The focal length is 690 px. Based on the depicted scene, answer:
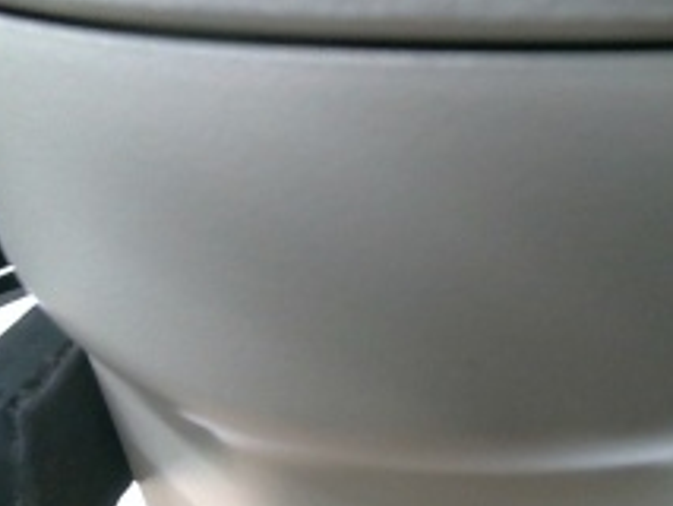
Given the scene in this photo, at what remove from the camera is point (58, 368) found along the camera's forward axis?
7.4 centimetres

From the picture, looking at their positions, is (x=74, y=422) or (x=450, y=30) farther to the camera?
(x=74, y=422)

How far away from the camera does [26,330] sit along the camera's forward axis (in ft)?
0.270

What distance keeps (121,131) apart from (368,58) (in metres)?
0.017

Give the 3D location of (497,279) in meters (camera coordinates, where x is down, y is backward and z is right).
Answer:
(0.002, -0.043, 0.010)

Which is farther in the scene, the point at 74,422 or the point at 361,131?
the point at 74,422

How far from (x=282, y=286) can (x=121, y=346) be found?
0.017 m

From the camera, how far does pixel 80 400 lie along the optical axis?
7.7cm

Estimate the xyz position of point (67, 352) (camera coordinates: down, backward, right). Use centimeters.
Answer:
(1.1, -7.7, -2.9)

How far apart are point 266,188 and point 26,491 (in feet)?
0.153

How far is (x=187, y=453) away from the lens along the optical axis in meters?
0.066

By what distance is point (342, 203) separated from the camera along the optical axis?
41 millimetres

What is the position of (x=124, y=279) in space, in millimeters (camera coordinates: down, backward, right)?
(2, -51, -15)

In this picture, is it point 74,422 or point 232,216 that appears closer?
point 232,216

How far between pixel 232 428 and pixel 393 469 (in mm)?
13

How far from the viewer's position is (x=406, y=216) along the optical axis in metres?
0.041

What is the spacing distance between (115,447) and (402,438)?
0.155 ft

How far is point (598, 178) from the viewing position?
3.9 centimetres

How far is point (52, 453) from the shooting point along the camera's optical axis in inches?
2.84

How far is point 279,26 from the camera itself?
0.037 metres
